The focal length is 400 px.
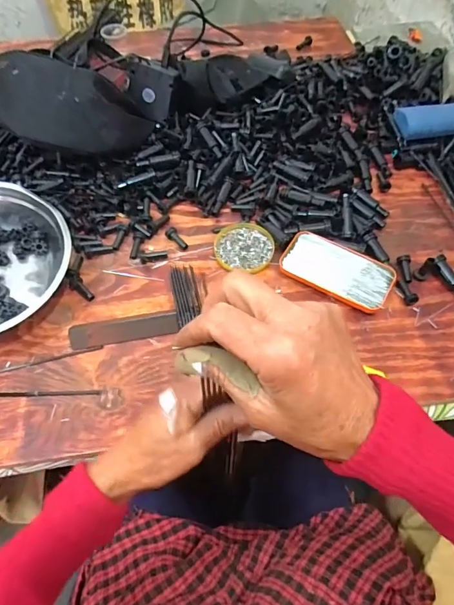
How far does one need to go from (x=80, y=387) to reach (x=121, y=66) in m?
0.528

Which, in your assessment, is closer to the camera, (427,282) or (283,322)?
(283,322)

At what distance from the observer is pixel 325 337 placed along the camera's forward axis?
0.738ft

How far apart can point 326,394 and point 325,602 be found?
0.354 metres

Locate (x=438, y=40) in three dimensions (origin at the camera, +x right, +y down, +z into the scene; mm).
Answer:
(481, -594, 912)

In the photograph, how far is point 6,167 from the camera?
2.080 feet

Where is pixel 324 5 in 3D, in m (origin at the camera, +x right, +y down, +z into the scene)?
(0.393, -1.203, 1.626)

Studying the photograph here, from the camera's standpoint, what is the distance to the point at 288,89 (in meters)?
0.725

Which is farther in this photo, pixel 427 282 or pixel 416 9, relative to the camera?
pixel 416 9

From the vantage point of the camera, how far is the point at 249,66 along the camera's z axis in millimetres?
758

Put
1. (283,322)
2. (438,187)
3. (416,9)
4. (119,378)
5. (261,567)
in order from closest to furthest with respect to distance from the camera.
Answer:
(283,322)
(119,378)
(261,567)
(438,187)
(416,9)

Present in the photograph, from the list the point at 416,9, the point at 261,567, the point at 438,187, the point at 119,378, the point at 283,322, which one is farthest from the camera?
the point at 416,9

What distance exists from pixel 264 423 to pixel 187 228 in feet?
1.373

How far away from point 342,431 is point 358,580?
344 mm

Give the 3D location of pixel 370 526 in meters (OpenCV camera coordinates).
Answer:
(0.191, 0.298, 0.534)

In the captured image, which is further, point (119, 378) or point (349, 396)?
point (119, 378)

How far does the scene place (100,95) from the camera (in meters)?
0.598

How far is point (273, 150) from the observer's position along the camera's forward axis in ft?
2.178

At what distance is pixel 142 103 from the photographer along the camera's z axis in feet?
2.175

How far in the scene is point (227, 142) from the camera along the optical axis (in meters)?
0.658

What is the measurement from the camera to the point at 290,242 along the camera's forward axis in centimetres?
56.2

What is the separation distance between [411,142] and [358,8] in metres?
0.963

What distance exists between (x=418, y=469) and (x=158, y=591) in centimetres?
40.4
